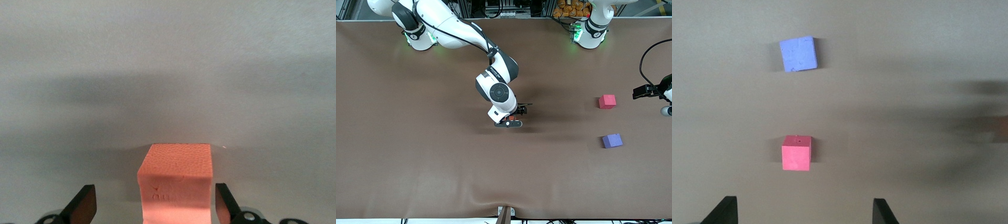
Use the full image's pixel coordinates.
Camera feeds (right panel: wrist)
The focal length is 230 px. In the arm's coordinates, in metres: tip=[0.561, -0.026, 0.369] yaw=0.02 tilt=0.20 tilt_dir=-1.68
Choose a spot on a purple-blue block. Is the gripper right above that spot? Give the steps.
Purple-blue block: pixel (800, 54)
Going straight down, the gripper lands at: (819, 105)
Offset right in the picture ≈ -0.032 m
Offset up in the picture ≈ 0.112 m
Picture right, in the arm's axes = (cos(yaw), sin(yaw)) = (cos(0.02), sin(0.02)) = (1.000, 0.020)
Picture up, in the arm's axes = (-sin(yaw), cos(yaw)) = (-0.020, 1.000)
Move = offset right × picture right + offset up × picture up = -0.032 × (1.000, 0.020) + 0.112 × (-0.020, 1.000) = (-0.034, 0.111) m
Goal = tip + move = (0.561, -0.026) + (-0.034, 0.111) = (0.527, 0.085) m
Length of the move = √((-0.034)² + 0.111²) = 0.116 m
Lined up (within 0.02 m)? 0.116 ≥ 0.02, so no
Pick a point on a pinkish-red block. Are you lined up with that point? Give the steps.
Pinkish-red block: pixel (796, 154)
Going straight down, the gripper lands at: (819, 105)
Offset right in the picture ≈ -0.050 m
Offset up in the picture ≈ -0.097 m
Picture right, in the arm's axes = (cos(yaw), sin(yaw)) = (cos(0.02), sin(0.02)) = (1.000, 0.020)
Picture up, in the arm's axes = (-sin(yaw), cos(yaw)) = (-0.020, 1.000)
Move = offset right × picture right + offset up × picture up = -0.050 × (1.000, 0.020) + (-0.097) × (-0.020, 1.000) = (-0.048, -0.098) m
Goal = tip + move = (0.561, -0.026) + (-0.048, -0.098) = (0.513, -0.124) m
Length of the move = √((-0.048)² + (-0.098)²) = 0.109 m
Lined up (within 0.02 m)? 0.109 ≥ 0.02, so no
